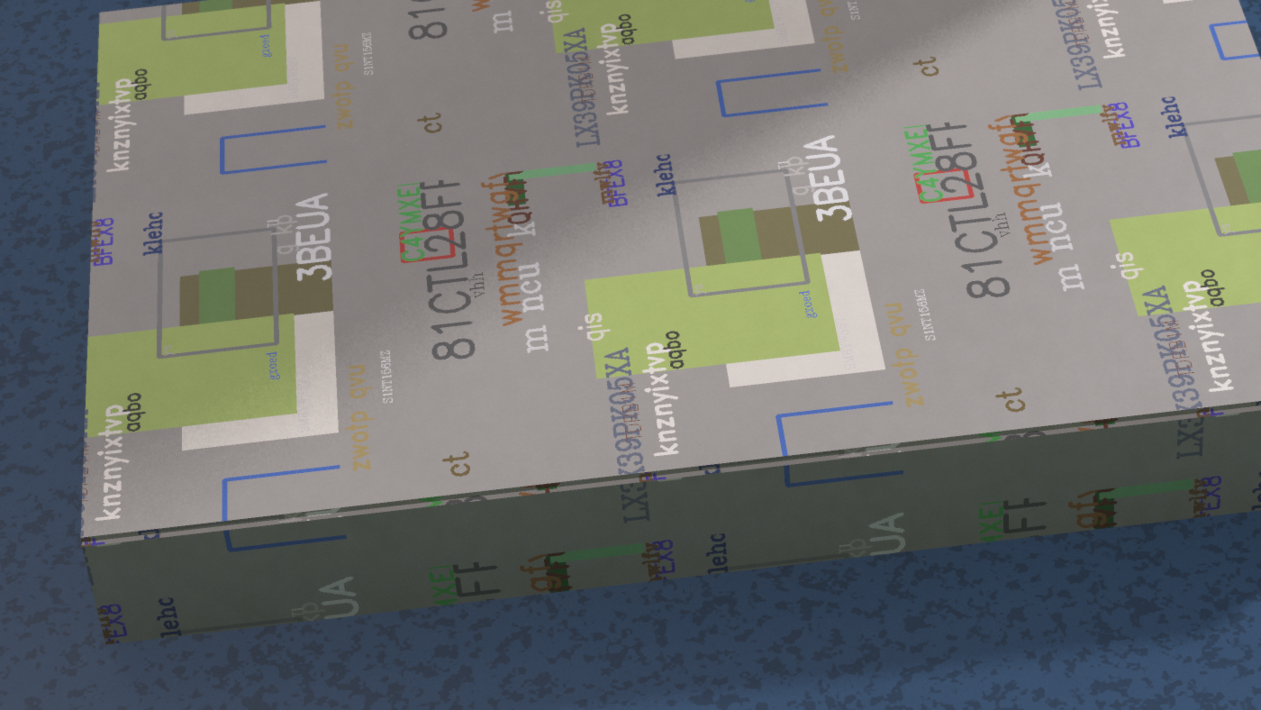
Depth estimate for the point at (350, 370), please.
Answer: 56.3 centimetres
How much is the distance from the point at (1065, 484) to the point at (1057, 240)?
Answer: 4.6 centimetres
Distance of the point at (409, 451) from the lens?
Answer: 54.8 centimetres
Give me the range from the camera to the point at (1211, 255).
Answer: 56.9 centimetres
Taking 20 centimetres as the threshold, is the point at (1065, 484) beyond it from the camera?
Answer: Yes
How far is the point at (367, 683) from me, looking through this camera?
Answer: 54.3 centimetres
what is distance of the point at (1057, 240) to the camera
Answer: 57.4 centimetres
